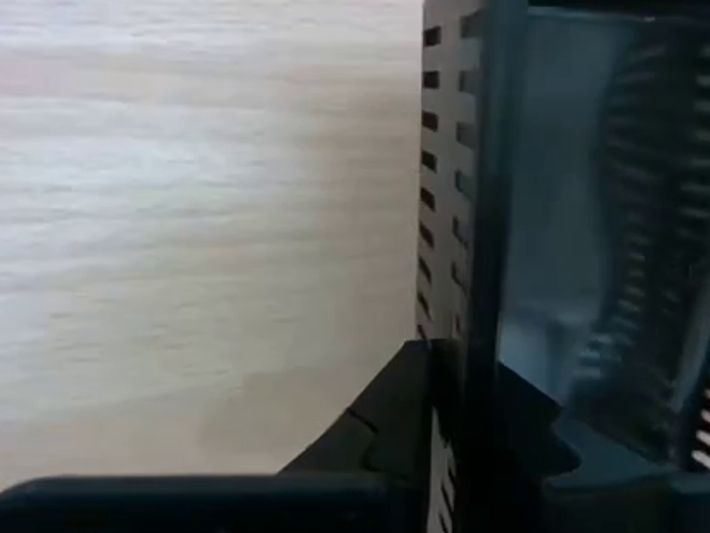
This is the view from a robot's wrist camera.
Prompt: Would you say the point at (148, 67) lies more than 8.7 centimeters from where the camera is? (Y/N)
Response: Y.

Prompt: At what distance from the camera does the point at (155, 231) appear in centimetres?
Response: It's roughly 14.1 centimeters from the lens.

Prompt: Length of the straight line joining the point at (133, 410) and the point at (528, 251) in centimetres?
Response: Roughly 10.9 centimeters.

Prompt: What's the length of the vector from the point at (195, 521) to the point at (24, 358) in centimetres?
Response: My estimate is 11.7 centimeters.

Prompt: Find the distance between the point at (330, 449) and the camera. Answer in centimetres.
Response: The camera is 6.5 centimeters from the point at (330, 449).

